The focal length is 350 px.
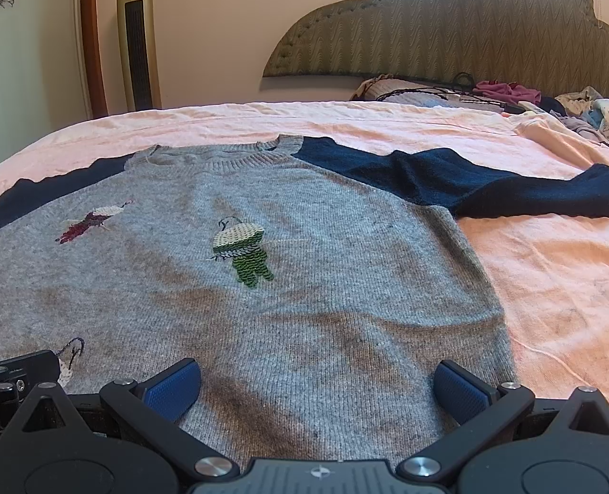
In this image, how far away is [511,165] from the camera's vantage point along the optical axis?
36.0cm

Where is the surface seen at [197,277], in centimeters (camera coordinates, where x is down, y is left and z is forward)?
(1.6, 5.9, 19.1)

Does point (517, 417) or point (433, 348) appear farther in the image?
point (433, 348)

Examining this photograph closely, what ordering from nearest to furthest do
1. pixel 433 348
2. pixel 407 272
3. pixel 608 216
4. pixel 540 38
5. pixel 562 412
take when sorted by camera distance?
pixel 562 412 < pixel 433 348 < pixel 407 272 < pixel 608 216 < pixel 540 38

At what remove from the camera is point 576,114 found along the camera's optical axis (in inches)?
41.73

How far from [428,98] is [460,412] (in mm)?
955

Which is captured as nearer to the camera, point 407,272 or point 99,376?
point 99,376

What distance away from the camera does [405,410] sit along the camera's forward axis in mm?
119

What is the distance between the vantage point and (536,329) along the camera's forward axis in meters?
0.151

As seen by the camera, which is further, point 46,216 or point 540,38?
point 540,38

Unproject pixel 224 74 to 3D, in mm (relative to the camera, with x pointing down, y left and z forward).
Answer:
(-694, 322, 1276)

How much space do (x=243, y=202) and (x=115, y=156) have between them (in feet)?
0.886

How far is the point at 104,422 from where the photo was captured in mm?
74

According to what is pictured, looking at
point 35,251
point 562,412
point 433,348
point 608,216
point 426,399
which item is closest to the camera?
point 562,412

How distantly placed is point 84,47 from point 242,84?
0.751 metres

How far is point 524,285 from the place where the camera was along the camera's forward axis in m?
0.180

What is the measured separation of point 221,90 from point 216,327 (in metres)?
1.368

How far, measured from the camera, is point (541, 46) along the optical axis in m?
1.122

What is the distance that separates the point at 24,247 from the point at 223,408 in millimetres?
237

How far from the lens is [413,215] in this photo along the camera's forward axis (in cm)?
24.4

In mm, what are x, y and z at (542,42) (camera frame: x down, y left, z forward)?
(-946, -1026, 1109)

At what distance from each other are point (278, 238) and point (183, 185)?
0.458ft

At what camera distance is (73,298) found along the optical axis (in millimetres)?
178
